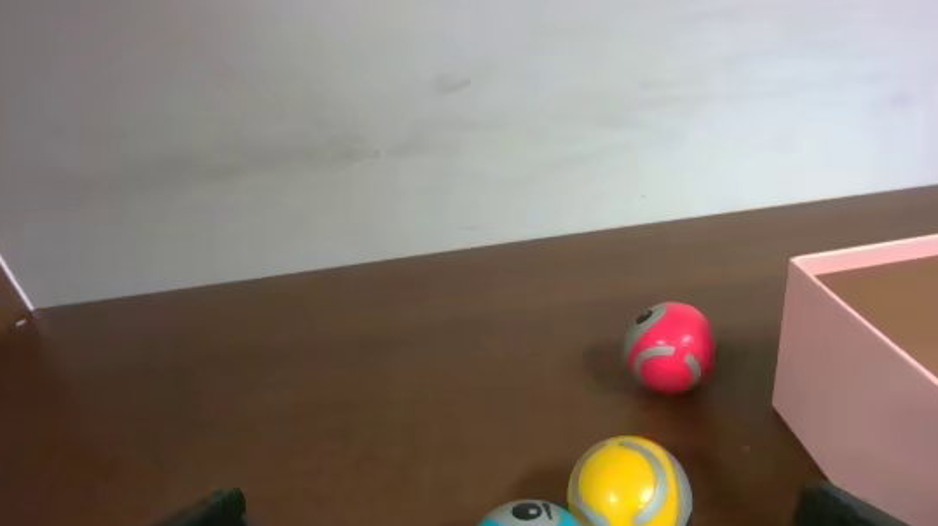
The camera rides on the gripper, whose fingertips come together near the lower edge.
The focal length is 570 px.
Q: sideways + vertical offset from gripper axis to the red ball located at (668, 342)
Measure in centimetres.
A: Go 8.6 cm right and 9.7 cm down.
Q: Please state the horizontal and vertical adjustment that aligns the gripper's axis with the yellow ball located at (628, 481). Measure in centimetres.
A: Go 4.4 cm right and 10.4 cm down.
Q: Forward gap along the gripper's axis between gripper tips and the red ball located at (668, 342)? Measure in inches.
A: 9.3 in along the approach axis.
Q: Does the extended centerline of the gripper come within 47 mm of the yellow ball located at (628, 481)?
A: no
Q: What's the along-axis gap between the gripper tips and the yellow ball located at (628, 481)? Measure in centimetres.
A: It's 12.1 cm.
